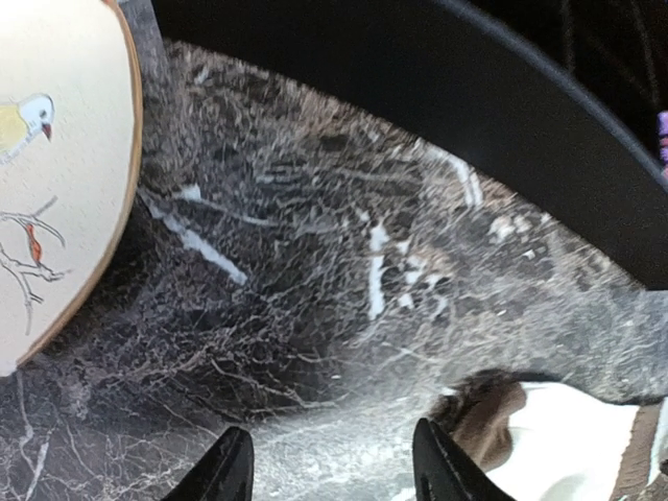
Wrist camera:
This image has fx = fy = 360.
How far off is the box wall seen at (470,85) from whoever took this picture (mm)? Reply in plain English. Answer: Maybe 110 millimeters.
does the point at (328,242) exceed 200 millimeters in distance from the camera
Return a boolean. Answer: false
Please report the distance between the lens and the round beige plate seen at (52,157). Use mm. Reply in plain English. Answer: The round beige plate seen at (52,157) sits about 114 millimeters away.
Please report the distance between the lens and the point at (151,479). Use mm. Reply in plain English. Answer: 119 millimeters or so.
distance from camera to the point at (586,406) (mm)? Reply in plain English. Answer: 159 millimeters.
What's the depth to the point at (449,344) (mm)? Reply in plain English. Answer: Somewhere near 151 millimeters.
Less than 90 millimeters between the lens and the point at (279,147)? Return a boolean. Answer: false
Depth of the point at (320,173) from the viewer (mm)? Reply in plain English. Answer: The depth is 147 millimeters.
